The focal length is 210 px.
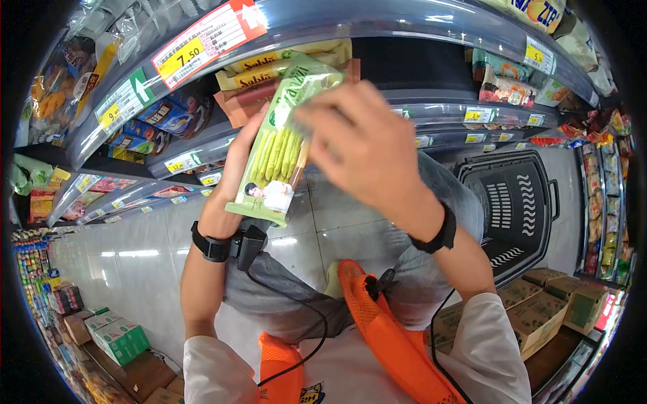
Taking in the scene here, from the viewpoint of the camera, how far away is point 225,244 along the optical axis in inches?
9.72

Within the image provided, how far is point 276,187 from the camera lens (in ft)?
0.710

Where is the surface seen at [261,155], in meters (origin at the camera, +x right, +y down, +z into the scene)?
(-0.067, -0.047, 0.202)

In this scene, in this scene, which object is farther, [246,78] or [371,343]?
[371,343]

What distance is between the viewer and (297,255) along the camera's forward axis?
0.796 m

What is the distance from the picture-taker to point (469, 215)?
27.2 cm

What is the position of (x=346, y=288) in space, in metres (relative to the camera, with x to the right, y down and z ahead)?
(0.046, 0.205, 0.456)

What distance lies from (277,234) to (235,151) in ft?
2.067

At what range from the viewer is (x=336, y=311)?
1.469 ft

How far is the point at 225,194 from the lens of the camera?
21.2 centimetres

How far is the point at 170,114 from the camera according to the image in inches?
8.81

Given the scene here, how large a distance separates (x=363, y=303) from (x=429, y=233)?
23.5cm

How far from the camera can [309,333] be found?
39.3 centimetres

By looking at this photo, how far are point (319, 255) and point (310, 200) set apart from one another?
21.8 cm

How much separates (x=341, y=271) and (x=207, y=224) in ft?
1.291

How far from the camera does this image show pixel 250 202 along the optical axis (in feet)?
0.702

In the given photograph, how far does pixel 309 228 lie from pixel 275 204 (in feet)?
1.922

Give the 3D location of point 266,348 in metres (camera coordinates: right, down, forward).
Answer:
(-0.119, 0.296, 0.327)

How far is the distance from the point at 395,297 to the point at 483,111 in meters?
0.440
